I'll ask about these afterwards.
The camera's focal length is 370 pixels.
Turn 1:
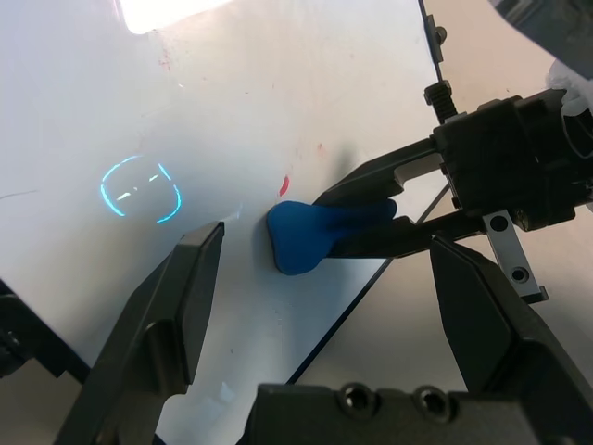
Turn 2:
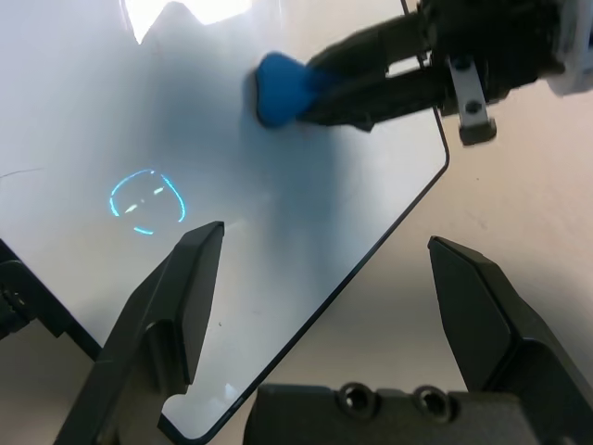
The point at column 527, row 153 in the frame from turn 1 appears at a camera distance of 5.7 inches.
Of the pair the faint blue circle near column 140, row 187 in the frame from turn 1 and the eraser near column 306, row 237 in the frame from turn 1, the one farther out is the eraser.
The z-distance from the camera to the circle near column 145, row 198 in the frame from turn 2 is 6.8 inches.
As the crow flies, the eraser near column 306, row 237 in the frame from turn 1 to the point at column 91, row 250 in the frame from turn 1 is 4.2 inches.
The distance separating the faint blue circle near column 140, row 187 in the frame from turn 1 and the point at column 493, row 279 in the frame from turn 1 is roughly 5.3 inches.
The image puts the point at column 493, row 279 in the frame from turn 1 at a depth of 3.7 inches.
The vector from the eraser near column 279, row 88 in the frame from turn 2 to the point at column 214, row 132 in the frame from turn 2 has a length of 1.7 inches.
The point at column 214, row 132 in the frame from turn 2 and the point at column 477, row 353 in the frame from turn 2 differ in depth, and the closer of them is the point at column 477, row 353 in the frame from turn 2.
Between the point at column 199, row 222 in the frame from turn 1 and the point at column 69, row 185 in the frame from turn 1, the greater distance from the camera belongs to the point at column 199, row 222 in the frame from turn 1.
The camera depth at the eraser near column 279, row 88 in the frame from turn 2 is 8.1 inches.
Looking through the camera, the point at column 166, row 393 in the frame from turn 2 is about 3.3 inches away.
